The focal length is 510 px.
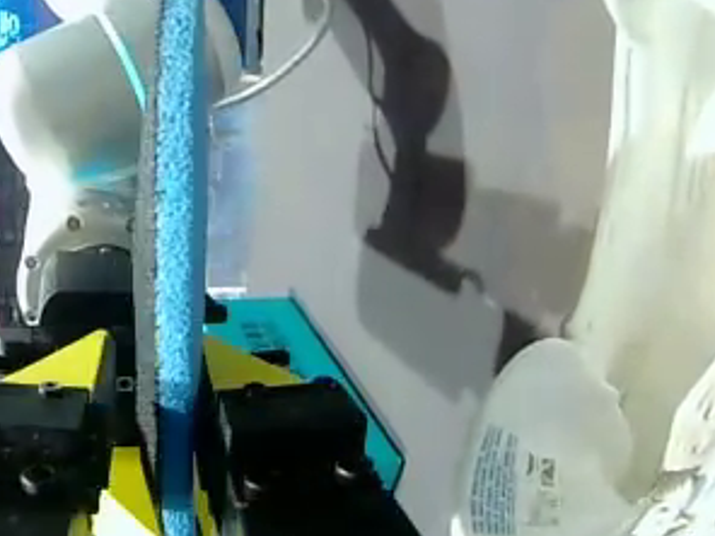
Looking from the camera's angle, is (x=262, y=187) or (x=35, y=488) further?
(x=262, y=187)

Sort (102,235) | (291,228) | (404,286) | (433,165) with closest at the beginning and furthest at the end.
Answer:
(102,235)
(433,165)
(404,286)
(291,228)

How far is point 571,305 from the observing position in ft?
0.94

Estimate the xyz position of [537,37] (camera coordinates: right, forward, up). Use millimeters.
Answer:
(122, 285, 130)

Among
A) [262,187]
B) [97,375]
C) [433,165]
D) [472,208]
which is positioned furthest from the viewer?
[262,187]

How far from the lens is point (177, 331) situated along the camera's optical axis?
0.08 metres

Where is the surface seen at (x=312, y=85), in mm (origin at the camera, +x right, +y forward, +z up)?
(-53, 639, 236)

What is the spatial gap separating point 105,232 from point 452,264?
25.6 centimetres

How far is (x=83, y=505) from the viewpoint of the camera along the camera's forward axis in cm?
6.5

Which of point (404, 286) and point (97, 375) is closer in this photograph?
point (97, 375)

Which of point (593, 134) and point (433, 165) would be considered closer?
point (593, 134)

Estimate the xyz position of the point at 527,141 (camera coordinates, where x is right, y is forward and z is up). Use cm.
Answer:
(11.3, 31.1, 7.2)

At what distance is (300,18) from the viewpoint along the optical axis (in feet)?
2.16

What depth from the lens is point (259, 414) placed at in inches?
3.33

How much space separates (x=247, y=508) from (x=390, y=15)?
0.46 meters

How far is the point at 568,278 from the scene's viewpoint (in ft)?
0.94

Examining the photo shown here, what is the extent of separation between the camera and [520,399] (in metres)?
0.14

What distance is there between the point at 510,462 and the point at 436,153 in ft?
1.02

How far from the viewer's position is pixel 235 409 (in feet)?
0.28

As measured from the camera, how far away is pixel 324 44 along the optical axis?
0.59 meters

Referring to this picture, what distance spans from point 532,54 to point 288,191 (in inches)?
20.11

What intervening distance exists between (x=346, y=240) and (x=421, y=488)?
11.11 inches

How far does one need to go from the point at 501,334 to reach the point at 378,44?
0.30 m
